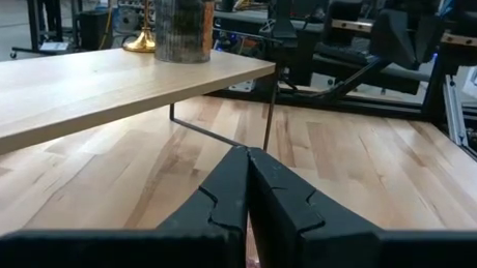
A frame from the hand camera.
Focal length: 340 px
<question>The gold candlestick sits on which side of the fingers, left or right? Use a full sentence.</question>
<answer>The gold candlestick is positioned to the gripper's left.</answer>
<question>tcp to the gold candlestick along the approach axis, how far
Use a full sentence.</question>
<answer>Only counting the approach direction, the gold candlestick is forward of the fingertip plane by 346 millimeters.</answer>
